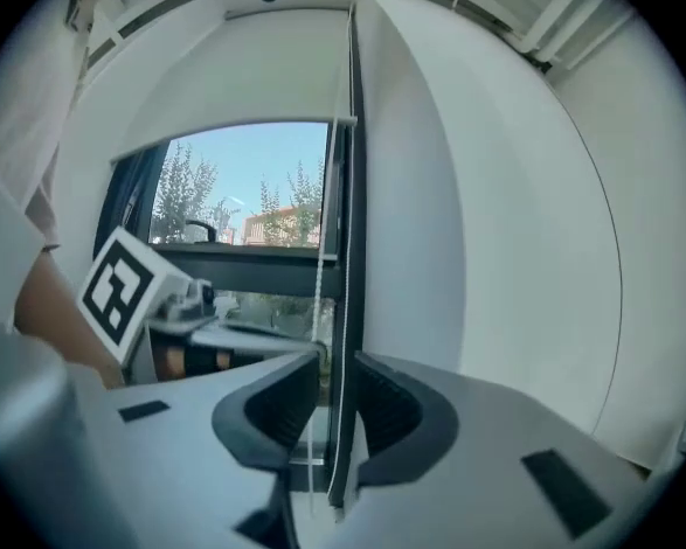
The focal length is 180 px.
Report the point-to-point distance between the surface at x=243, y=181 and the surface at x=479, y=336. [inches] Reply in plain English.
Just about 22.2 inches.

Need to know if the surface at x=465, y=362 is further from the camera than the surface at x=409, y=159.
No.

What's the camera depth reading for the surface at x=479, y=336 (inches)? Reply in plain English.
Roughly 3.3 inches.

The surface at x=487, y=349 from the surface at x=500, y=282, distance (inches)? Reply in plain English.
Close to 1.5 inches.

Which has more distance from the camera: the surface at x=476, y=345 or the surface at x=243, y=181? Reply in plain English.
The surface at x=243, y=181 is the farther one.

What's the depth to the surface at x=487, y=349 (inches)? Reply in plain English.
The depth is 3.2 inches.

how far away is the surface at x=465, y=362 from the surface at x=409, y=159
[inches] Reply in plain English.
They're about 7.0 inches apart.

